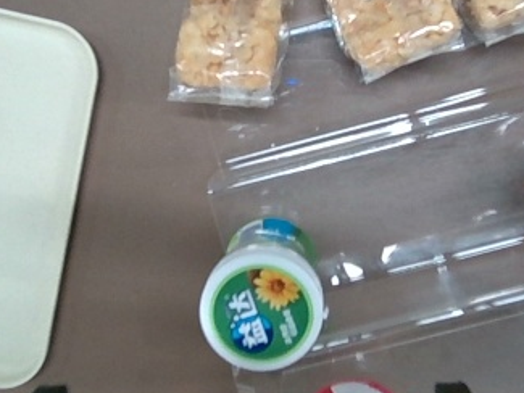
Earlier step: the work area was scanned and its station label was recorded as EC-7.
Query: Suppose you drive the end effector forward by 9 inches. Would you still come up short of the green gum at (260, 301)? Yes or no?
Result: no
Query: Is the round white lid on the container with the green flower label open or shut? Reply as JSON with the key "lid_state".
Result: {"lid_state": "shut"}
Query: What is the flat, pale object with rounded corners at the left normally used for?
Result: Carrying or holding items
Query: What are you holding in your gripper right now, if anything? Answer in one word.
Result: Nothing
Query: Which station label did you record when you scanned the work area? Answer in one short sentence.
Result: The station label I recorded was EC-7.
